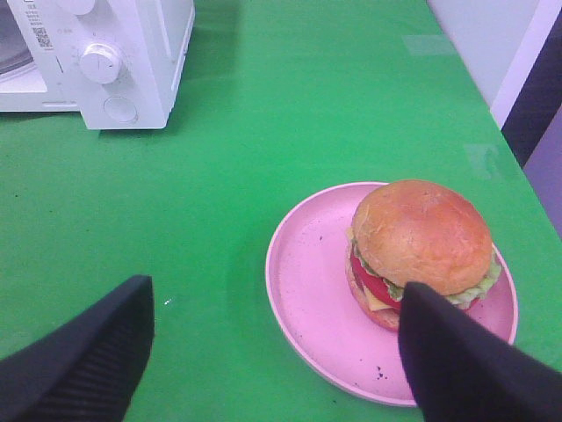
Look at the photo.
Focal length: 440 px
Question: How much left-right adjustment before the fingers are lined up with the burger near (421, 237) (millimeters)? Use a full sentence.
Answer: The arm's lateral step to align the jaws with the burger near (421, 237) is 98 mm right.

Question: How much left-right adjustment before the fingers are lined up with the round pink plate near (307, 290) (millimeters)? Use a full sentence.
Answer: The arm's lateral step to align the jaws with the round pink plate near (307, 290) is 28 mm right.

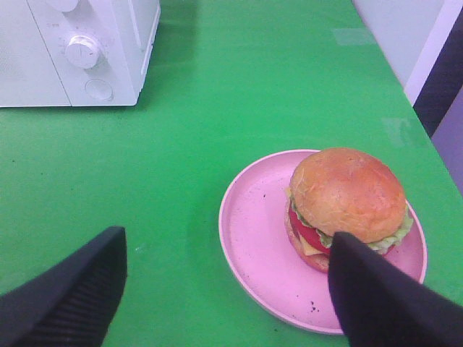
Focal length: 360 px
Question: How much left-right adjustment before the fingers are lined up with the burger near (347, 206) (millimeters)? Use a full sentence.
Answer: The arm's lateral step to align the jaws with the burger near (347, 206) is 97 mm right.

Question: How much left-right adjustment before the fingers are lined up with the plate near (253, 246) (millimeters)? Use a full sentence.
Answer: The arm's lateral step to align the jaws with the plate near (253, 246) is 28 mm right.

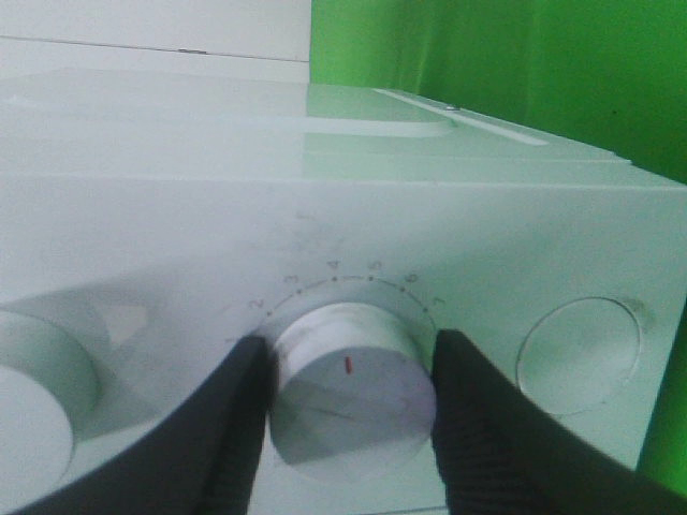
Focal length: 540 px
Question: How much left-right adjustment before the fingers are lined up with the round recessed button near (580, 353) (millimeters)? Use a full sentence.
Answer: The arm's lateral step to align the jaws with the round recessed button near (580, 353) is 60 mm right.

